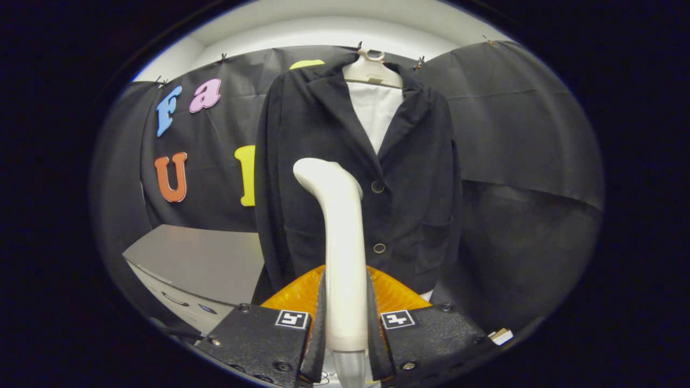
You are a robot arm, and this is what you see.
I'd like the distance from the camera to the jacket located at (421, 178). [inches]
12.0 inches.
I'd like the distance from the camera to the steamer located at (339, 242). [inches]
4.8 inches.
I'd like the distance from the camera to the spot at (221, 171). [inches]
23.9 inches.
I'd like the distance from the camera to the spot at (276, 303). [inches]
3.0 inches.
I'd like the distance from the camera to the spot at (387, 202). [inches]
11.7 inches.
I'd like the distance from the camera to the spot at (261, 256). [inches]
13.7 inches.
